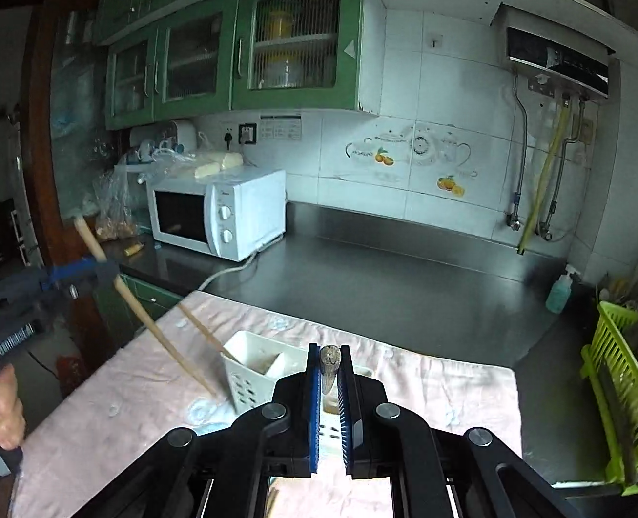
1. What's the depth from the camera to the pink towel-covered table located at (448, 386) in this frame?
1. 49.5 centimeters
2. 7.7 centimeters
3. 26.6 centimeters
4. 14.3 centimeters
1
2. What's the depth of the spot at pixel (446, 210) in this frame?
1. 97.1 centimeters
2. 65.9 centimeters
1
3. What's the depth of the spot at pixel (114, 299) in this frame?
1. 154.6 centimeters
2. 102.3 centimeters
2
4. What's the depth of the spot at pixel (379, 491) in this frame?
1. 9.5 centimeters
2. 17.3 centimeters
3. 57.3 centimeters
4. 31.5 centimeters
4
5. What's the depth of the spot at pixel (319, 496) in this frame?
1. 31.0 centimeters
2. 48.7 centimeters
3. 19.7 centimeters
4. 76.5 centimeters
1
